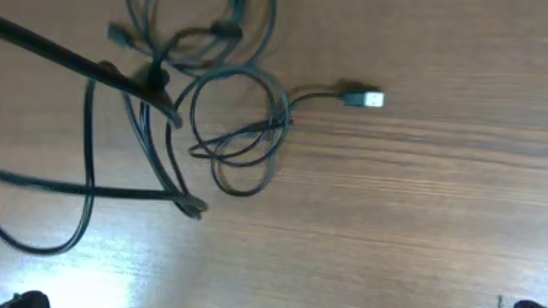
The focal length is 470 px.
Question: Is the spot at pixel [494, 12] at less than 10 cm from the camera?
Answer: no

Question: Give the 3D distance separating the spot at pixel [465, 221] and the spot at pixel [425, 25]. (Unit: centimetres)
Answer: 15.7

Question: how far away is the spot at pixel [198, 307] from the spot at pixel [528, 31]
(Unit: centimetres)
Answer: 37.9

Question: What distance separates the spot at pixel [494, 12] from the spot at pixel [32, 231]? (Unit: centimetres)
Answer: 51.0

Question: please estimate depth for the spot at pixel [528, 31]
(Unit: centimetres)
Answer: 33.5

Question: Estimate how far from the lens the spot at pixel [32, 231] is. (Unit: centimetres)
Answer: 53.1

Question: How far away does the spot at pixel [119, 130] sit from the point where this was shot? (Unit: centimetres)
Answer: 47.0

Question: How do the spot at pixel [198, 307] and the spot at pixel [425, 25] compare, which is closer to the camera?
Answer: spot at pixel [425, 25]

